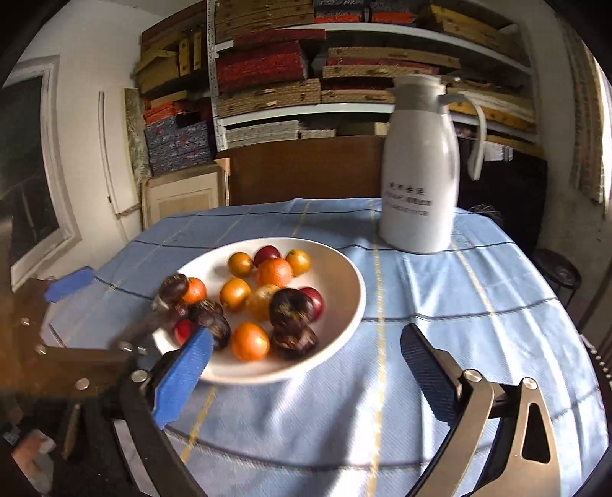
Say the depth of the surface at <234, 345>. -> 19.8 cm
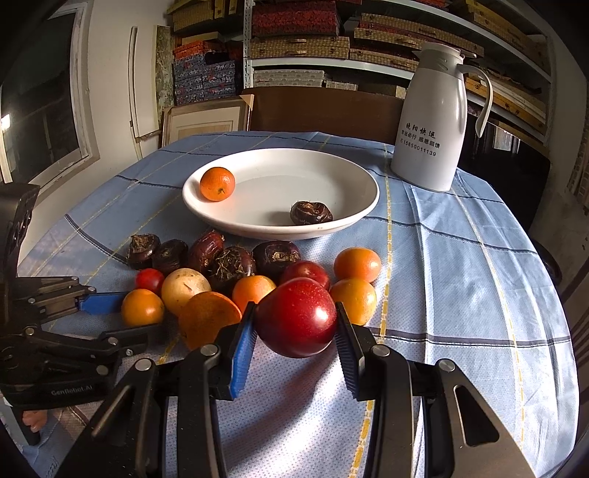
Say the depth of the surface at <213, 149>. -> 50.0 cm
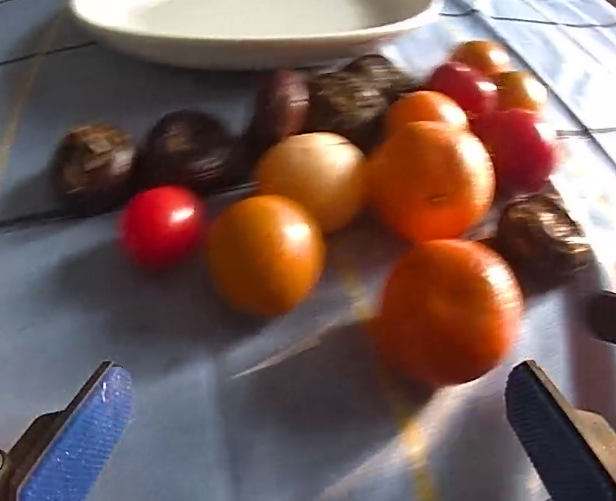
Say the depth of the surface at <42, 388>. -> 12.8 cm
